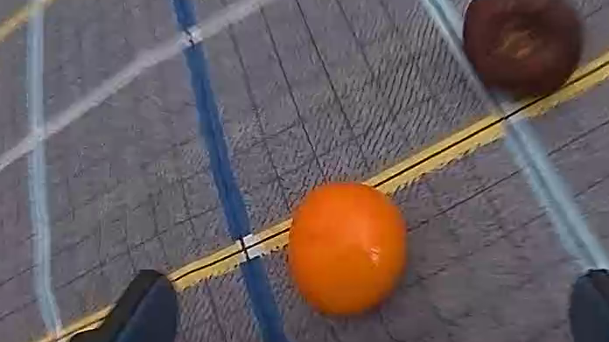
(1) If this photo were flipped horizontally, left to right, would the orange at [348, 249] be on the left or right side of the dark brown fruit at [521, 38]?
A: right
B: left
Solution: A
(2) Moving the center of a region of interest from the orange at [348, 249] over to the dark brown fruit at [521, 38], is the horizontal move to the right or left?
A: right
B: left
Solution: A
